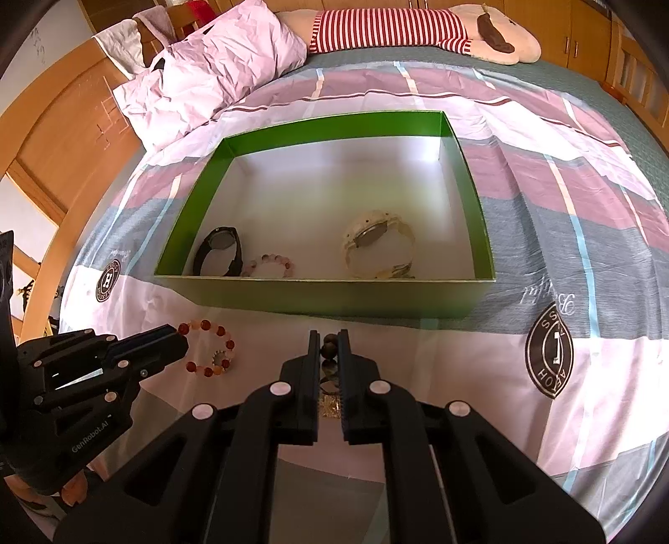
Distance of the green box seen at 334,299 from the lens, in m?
0.184 m

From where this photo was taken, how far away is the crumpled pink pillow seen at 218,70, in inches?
17.5 in

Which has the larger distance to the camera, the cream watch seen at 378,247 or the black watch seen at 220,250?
The black watch

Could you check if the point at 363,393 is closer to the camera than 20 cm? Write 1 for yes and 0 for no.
1

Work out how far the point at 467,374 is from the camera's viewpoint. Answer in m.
0.173 m

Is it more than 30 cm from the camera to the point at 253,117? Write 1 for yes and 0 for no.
1

